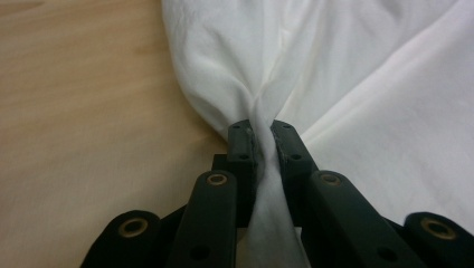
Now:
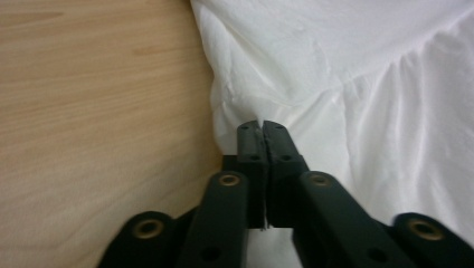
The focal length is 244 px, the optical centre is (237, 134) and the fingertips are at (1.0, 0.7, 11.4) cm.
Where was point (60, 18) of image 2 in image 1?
[40, 8]
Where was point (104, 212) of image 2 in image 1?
out of view
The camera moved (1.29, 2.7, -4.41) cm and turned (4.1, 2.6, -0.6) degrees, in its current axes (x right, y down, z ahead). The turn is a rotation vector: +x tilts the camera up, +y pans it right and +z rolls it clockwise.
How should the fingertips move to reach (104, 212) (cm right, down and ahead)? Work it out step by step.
Match in image 1: out of view, so can't triangulate
Estimated depth ≈ 12.0 cm
Right of the camera = (x − centre x) × depth / focal length = (104 − 237) × 12.0 / 244 = -6.5 cm
Down from the camera = (y − centre y) × depth / focal length = (212 − 134) × 12.0 / 244 = 3.8 cm
Offset = (right, down, depth) − fingertips = (-6.5, 3.8, 12.0) − (1.0, 0.7, 11.4) = (-7.5, 3.1, 0.6) cm
Is that point where the fingertips would close? no
